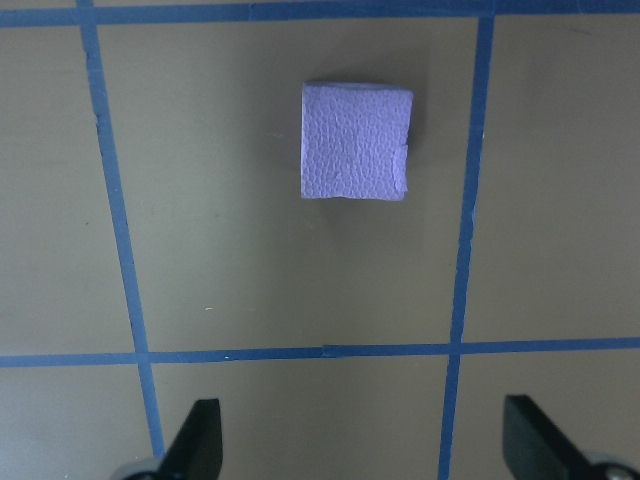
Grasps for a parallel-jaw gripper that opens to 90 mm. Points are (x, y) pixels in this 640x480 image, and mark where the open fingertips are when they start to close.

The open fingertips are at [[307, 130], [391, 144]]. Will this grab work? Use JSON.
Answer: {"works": false, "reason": "too_narrow"}

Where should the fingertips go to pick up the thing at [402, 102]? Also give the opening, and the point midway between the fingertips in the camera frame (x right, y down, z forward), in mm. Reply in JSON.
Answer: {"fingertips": [[283, 137], [417, 137]], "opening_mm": 79, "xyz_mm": [15, -59, 272]}

